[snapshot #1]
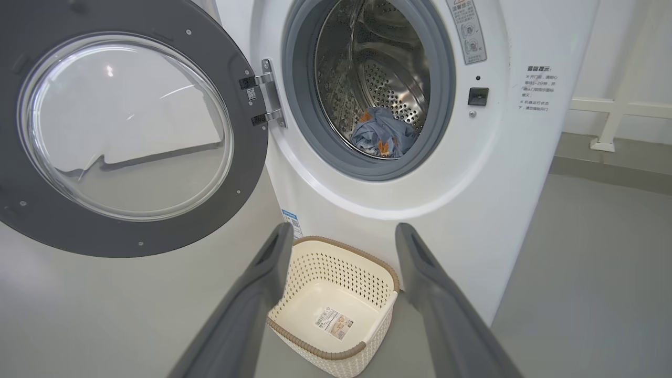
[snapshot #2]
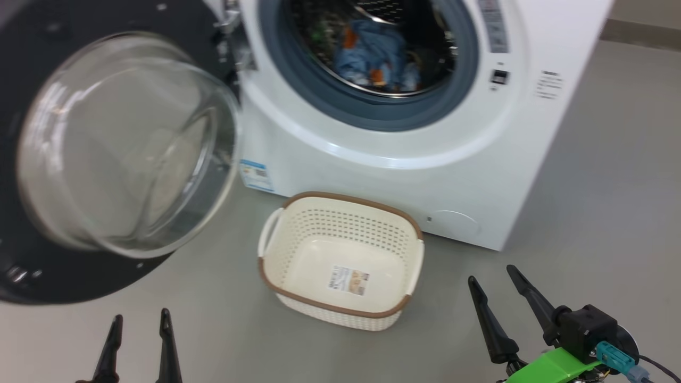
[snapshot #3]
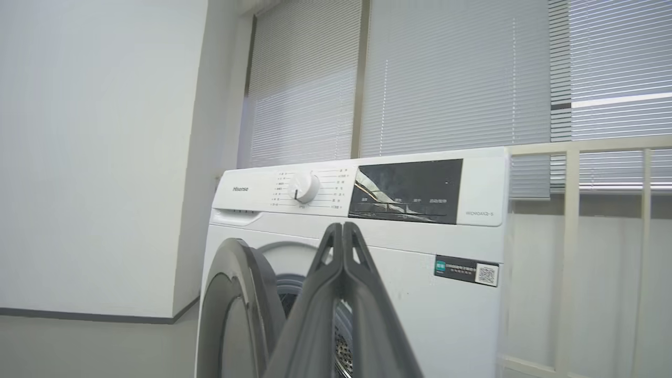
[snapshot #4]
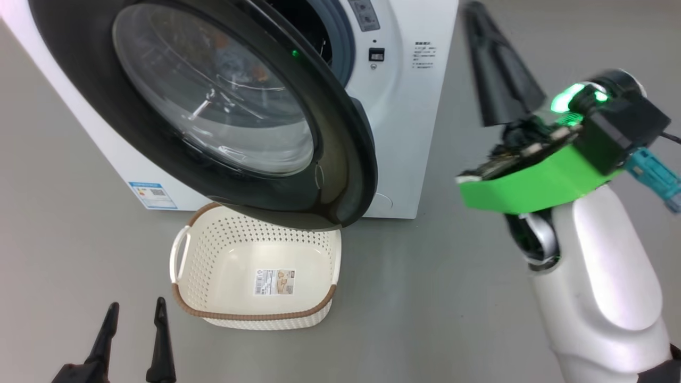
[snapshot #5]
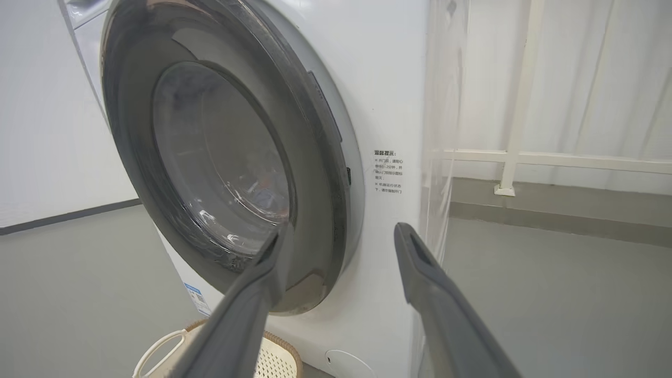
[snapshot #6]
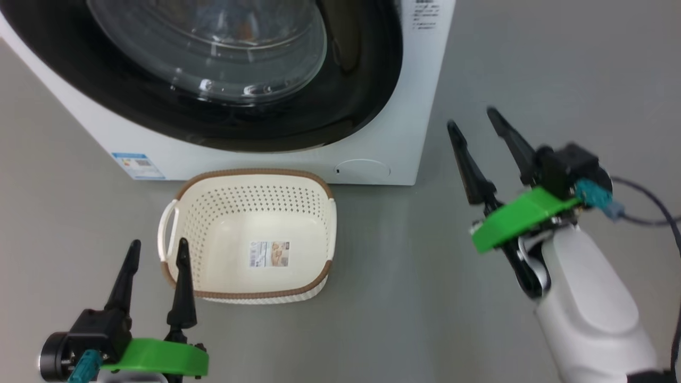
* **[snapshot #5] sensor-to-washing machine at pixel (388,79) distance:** 22.1 cm.
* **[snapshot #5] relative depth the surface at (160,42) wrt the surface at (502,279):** -39.8 cm.
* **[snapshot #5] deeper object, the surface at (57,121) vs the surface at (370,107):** The surface at (57,121).
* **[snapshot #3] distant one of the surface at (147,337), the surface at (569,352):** The surface at (147,337).
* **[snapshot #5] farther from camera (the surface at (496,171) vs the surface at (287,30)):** The surface at (496,171).
